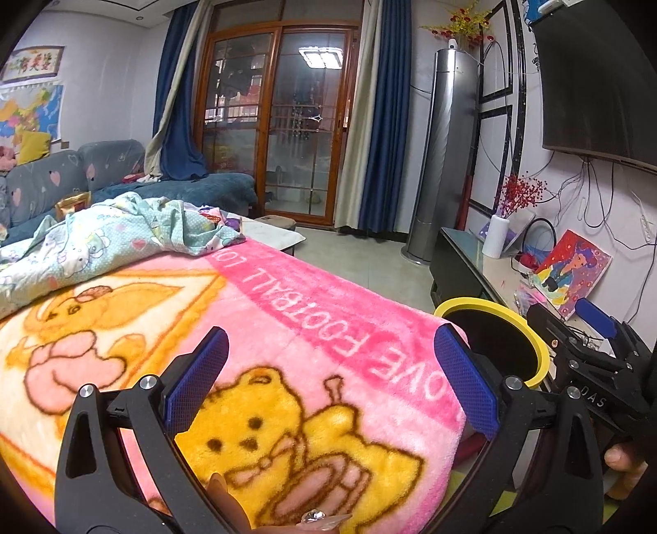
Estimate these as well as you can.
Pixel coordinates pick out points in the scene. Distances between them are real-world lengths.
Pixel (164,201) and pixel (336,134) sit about 208 centimeters from each other.
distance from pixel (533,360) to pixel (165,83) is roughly 333 centimeters
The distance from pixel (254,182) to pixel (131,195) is 211 centimeters.
